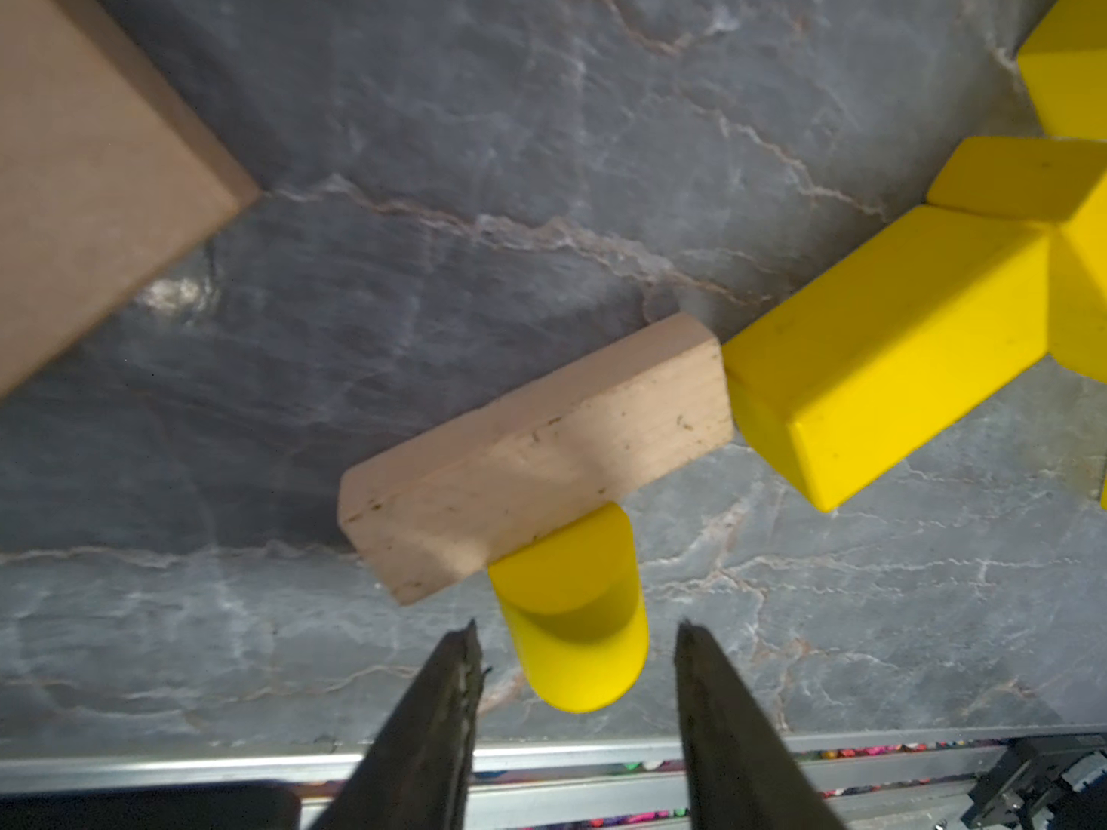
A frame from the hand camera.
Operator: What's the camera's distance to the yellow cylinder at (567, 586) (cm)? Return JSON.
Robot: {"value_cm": 9.4}
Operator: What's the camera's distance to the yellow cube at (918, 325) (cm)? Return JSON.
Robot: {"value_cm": 9.3}
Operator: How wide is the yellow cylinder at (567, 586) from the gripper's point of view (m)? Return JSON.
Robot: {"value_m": 0.026}
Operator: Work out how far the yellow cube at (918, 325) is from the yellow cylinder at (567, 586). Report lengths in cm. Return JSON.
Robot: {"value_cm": 7.9}
